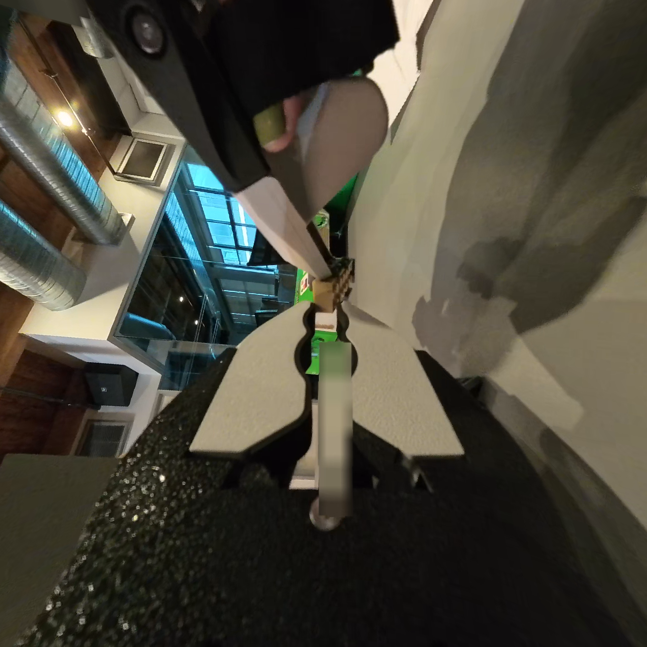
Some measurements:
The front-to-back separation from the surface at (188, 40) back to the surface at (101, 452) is 10.5 ft.
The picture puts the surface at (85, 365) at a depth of 11.2 ft.
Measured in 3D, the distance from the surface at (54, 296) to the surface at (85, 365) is 4.6 ft.
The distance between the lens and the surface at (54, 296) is 8.0 ft.
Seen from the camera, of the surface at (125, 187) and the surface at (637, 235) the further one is the surface at (125, 187).
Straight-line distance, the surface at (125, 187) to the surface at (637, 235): 14.3 ft.
